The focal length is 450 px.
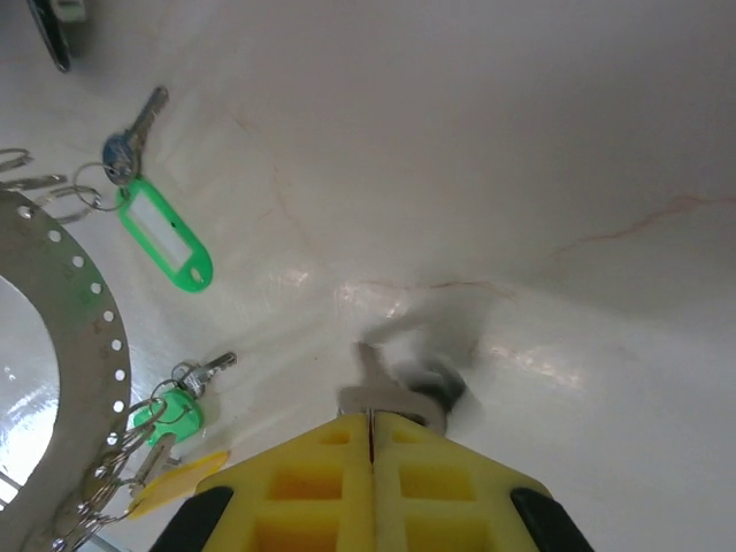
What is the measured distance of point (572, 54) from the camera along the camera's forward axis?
100 mm

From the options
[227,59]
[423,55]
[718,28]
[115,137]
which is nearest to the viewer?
[718,28]

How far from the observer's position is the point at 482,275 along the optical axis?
12.5cm

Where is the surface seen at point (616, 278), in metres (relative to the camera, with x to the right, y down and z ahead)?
(0.063, 0.001, 0.112)

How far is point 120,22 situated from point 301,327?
11.5cm

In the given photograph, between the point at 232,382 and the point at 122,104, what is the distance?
4.28 inches

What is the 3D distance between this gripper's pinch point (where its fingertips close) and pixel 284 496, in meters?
0.027

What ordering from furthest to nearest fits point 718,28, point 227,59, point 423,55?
point 227,59
point 423,55
point 718,28

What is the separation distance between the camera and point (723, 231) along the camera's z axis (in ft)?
0.328

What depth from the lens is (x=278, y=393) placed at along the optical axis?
17.0 centimetres

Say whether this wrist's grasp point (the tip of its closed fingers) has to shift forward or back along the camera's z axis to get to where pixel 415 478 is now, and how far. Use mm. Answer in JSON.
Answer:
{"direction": "back", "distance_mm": 22}

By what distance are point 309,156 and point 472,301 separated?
0.063 meters

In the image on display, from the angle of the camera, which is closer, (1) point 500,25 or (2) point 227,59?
(1) point 500,25

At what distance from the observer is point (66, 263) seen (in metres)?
0.145

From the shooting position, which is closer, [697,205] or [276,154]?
[697,205]

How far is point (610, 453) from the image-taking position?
5.00 inches

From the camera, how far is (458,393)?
0.140 metres

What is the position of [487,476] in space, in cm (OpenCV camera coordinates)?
(1.8, 3.0, 6.6)

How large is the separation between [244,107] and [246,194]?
0.088 ft

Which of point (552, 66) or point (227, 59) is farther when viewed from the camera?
point (227, 59)

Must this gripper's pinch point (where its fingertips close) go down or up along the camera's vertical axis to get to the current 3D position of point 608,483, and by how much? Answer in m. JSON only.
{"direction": "down", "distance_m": 0.027}

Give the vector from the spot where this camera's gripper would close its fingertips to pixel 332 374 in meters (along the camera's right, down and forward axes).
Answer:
(-0.013, 0.000, 0.063)

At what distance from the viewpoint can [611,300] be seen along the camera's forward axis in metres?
0.114

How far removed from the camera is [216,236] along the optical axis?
0.516ft

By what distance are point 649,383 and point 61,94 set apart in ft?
0.701

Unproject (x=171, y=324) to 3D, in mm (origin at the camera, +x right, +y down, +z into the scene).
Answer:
(-78, 20, 181)
